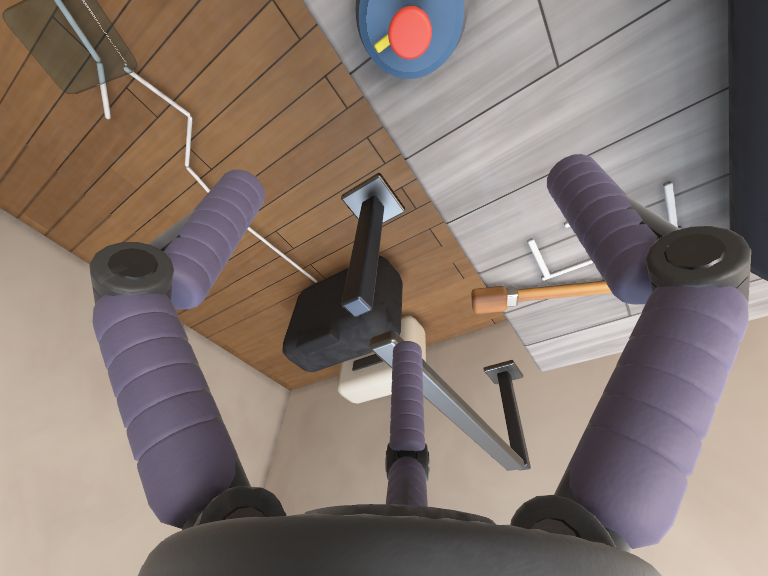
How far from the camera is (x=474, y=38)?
0.369 meters

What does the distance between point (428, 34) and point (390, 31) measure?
1.16 inches

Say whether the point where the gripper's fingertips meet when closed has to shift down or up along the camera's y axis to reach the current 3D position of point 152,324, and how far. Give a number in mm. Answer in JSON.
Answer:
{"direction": "down", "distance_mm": 20}

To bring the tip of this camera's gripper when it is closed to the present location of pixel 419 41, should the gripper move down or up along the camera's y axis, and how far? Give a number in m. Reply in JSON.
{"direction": "up", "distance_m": 0.180}

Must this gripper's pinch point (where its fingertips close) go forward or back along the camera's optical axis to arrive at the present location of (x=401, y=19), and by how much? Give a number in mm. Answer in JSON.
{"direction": "forward", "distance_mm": 135}

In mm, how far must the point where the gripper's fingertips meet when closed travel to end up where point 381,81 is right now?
355

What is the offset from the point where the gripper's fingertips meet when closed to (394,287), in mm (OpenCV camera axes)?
(37, 11, 1344)

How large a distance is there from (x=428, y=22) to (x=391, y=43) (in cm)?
3.1

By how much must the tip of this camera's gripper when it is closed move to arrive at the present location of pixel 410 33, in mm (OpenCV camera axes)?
(13, -184, 141)

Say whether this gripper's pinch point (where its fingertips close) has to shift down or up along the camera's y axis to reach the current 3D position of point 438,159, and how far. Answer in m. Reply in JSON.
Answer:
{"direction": "up", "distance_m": 0.158}

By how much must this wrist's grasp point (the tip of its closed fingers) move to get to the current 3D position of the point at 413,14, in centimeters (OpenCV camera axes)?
(1.5, -19.2, 13.3)

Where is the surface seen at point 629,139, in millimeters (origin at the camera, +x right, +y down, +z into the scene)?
(302, -183, 431)

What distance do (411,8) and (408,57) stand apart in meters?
0.031

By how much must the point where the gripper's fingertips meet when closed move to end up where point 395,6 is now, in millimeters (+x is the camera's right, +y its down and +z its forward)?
(3, -235, 179)

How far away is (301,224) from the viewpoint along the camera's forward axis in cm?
146.9

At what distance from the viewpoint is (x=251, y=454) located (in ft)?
6.803

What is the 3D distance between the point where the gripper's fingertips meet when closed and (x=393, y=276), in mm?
1377

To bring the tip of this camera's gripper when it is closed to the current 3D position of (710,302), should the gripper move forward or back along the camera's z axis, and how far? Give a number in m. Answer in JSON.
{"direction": "back", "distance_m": 0.073}

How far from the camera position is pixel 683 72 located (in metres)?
0.379

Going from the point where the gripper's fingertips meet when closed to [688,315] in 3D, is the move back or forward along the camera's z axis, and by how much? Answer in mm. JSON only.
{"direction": "back", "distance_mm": 72}
